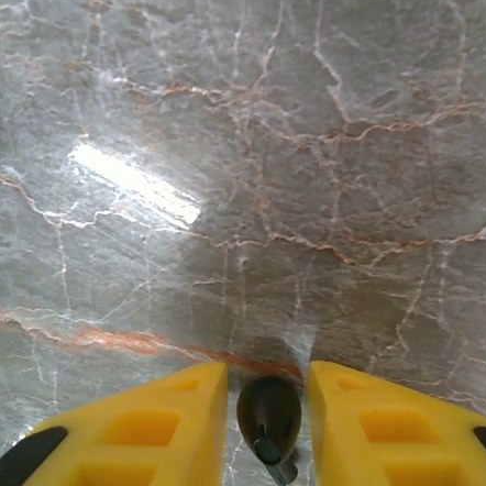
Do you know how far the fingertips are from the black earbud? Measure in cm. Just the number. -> 0.9
